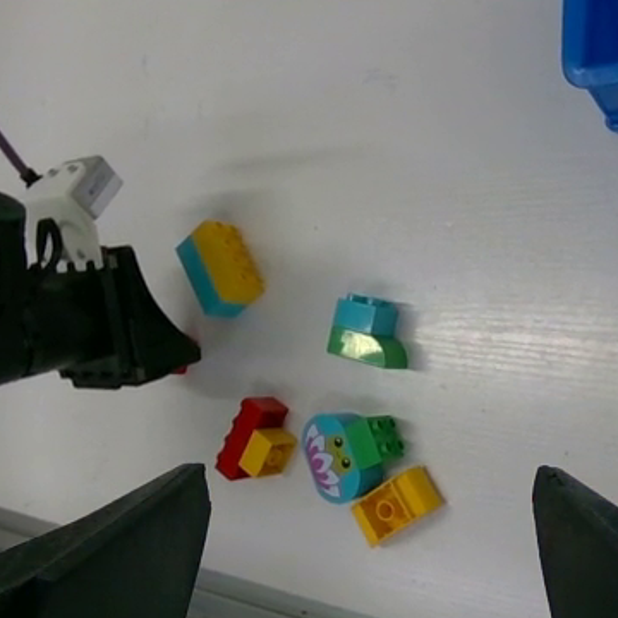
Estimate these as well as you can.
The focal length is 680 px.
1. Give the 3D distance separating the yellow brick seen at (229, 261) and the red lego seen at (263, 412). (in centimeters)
The straight-line distance between the yellow brick seen at (229, 261) and the red lego seen at (263, 412) is 11.8 cm.
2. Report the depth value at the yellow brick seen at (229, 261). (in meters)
The z-distance from the camera to the yellow brick seen at (229, 261) is 0.507 m.
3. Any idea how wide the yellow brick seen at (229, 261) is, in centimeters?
To grasp the yellow brick seen at (229, 261), the gripper must open about 3.5 cm.
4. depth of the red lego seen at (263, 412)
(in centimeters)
The red lego seen at (263, 412) is at a depth of 49.3 cm.
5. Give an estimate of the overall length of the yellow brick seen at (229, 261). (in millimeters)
In the real world, the longest dimension of the yellow brick seen at (229, 261) is about 69 mm.
